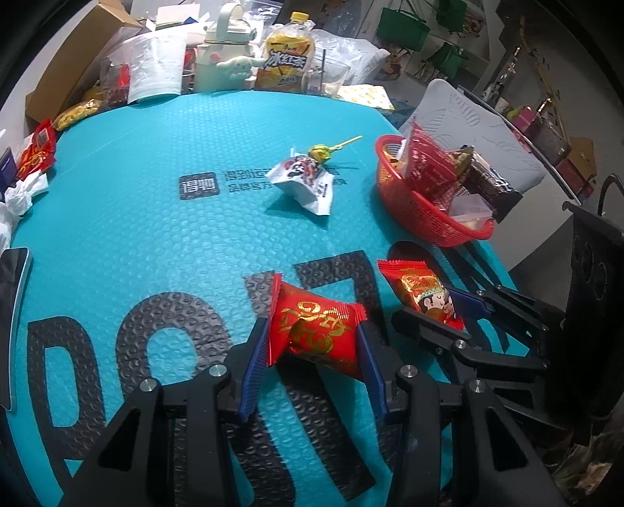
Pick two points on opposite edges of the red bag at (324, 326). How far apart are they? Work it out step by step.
Physical span ≈ 4.1 cm
Endpoints: (271, 319), (355, 331)
Span in the image = √((355 − 271)² + (331 − 319)²) = 85 px
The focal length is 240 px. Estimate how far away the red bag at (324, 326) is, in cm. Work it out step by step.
Distance = focal length × physical span / span in the image = 240 × 4.1 / 85 = 11.6 cm
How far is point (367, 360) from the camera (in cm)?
9.0
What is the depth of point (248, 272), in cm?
17.0
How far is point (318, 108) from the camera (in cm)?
36.1
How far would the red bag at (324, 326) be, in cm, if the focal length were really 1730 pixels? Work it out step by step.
Distance = focal length × physical span / span in the image = 1730 × 4.1 / 85 = 83.4 cm
